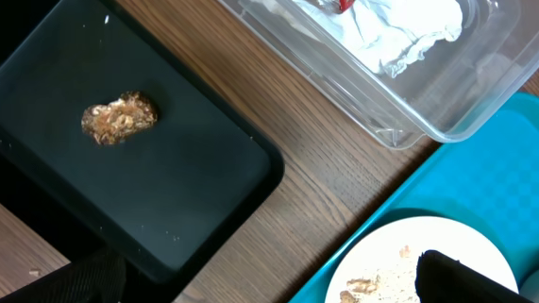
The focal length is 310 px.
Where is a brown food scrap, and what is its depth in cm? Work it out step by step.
Pixel: (112, 121)
Edge pixels: (84, 132), (152, 105)
Size in the image = √((152 - 84)² + (132 - 105)²) = 73 px
Physical size ≈ 6.6 cm
Depth = focal length · physical size / size in the image = 310 · 6.6 / 73 = 28.0 cm
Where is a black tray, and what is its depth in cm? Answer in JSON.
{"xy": [154, 196], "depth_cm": 29.6}
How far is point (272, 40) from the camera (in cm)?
29.3
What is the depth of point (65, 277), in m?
0.07
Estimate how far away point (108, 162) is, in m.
0.29
